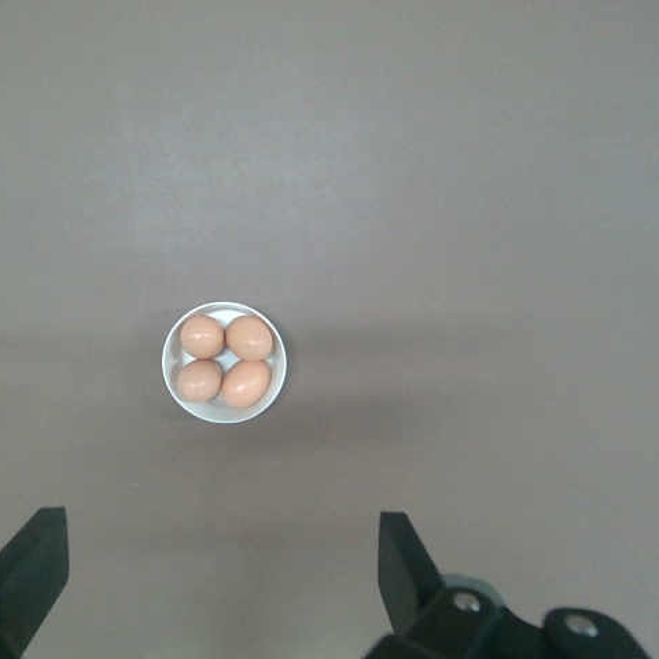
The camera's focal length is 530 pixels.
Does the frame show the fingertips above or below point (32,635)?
above
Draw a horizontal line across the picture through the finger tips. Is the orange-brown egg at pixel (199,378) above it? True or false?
true
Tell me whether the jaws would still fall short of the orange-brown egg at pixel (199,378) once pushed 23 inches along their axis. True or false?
false
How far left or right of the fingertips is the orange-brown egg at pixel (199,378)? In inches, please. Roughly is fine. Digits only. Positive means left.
2
